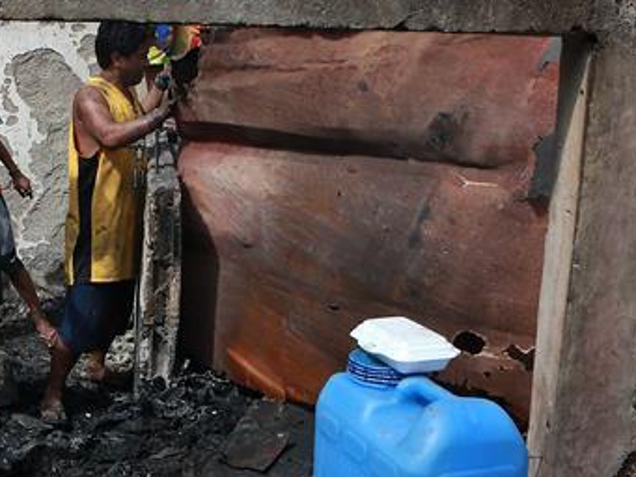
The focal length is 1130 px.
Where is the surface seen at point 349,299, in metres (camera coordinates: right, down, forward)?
(0.13, 0.27, 5.08)

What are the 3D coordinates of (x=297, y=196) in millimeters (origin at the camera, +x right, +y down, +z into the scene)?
(-103, -198, 5348)

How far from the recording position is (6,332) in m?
6.92

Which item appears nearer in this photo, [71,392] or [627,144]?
[627,144]

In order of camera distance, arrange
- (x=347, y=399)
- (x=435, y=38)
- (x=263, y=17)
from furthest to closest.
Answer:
(x=435, y=38)
(x=347, y=399)
(x=263, y=17)

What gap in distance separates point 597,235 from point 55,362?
327cm

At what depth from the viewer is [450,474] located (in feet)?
10.9

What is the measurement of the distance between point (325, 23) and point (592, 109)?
2.49ft

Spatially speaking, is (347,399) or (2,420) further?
(2,420)

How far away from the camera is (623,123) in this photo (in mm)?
3240

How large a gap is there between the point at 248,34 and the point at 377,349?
2665 millimetres

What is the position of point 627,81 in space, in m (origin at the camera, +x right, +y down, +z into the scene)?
(0.82, -0.43, 3.22)

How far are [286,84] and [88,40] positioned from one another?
2.13 metres

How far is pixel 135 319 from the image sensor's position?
237 inches

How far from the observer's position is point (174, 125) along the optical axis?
6388mm

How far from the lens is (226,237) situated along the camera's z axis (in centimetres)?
570

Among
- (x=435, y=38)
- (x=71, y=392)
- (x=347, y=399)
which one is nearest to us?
(x=347, y=399)

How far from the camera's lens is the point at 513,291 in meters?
4.42

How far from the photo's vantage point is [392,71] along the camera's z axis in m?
4.96

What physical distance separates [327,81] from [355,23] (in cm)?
208

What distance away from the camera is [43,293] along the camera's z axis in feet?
23.9

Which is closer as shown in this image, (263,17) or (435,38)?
(263,17)

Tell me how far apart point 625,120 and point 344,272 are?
204cm
